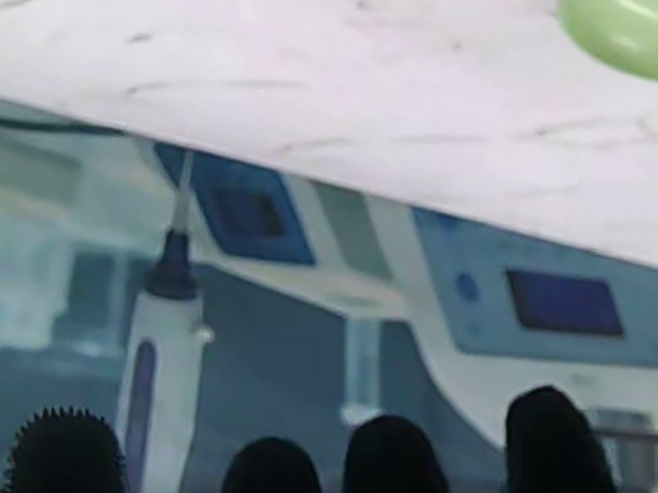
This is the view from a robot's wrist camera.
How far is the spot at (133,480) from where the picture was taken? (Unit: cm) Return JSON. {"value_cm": 61.9}
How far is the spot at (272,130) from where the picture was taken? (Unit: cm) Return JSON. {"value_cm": 47.6}
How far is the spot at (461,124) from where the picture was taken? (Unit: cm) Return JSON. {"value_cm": 42.0}
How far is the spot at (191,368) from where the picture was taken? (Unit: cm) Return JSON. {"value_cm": 66.3}
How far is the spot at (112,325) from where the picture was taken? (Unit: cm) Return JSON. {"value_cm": 65.5}
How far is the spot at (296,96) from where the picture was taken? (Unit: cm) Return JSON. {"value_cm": 43.1}
